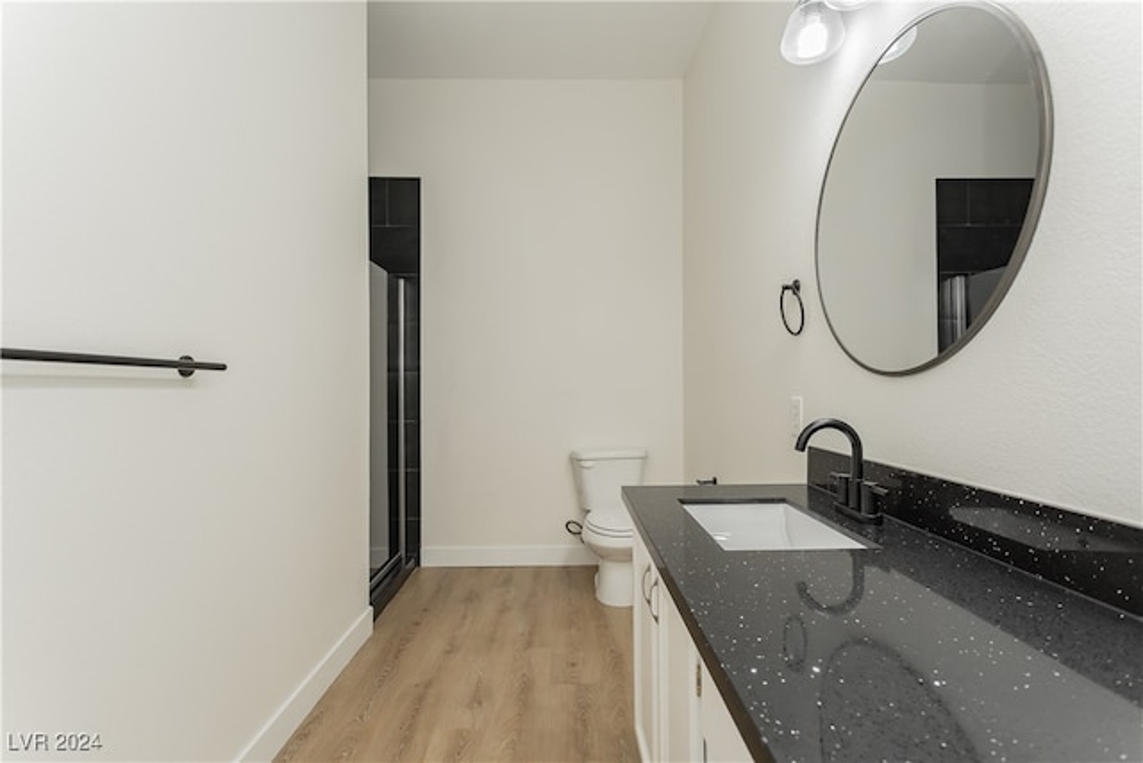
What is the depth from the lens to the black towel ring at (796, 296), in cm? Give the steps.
Edges: (786, 283), (797, 337)
Real size parallel to the image plane: about 17.1 cm
Size in the image = sqrt((797 - 786)^2 + (337 - 283)^2) = 55 px
Focal length: about 570 px
Depth = focal length * real size / size in the image = 570 * 17.1 / 55 = 177.2 cm
